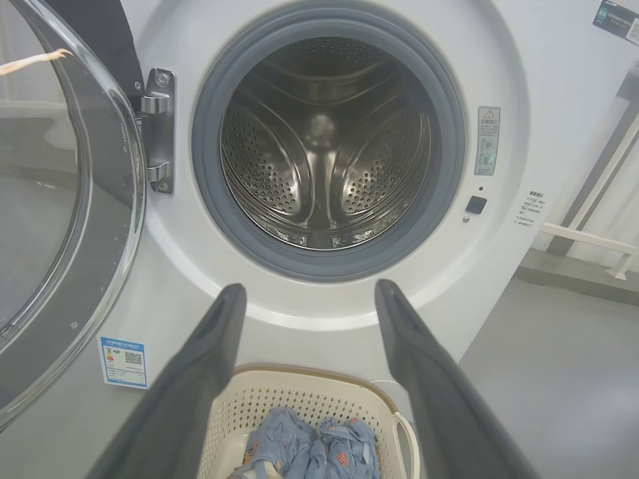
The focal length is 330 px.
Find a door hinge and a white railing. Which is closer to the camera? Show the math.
Door hinge: pixel (155, 115), depth ≈ 33.8 cm
White railing: pixel (634, 250), depth ≈ 129.6 cm
Compare the depths: 33.8 < 129.6
Closer to the camera: door hinge
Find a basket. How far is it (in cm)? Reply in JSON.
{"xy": [321, 394], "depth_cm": 53.8}
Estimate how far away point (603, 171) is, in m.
1.197
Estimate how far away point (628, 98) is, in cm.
105.9
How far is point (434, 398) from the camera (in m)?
0.067
